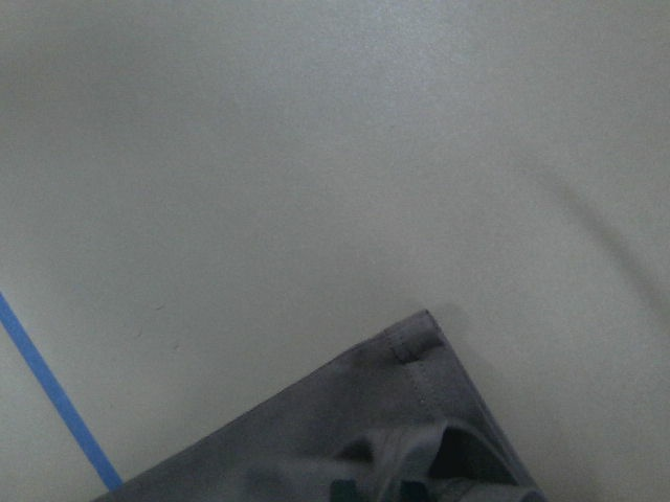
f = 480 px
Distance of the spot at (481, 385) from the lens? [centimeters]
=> 21.3 cm
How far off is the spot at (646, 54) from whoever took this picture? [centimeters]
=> 19.8 cm
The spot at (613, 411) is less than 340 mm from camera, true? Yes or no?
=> yes
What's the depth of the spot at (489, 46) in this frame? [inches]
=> 8.4 in
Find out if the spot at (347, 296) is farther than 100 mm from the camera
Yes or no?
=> yes
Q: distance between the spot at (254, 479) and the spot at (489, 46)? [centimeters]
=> 22.6 cm
